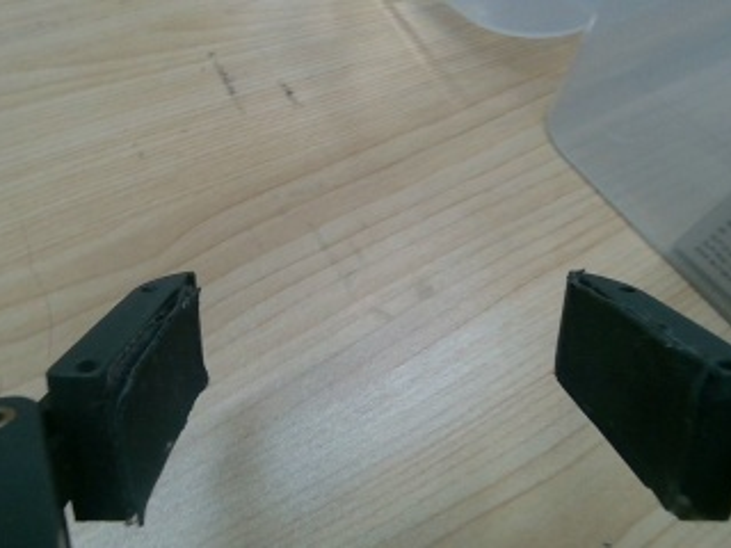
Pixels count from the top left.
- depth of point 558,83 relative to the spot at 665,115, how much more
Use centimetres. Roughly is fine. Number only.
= 6
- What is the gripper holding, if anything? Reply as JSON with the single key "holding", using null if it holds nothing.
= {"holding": null}
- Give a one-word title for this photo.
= Tabletop
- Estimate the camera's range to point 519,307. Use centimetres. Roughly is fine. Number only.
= 16
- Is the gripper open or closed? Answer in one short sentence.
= The gripper is open.
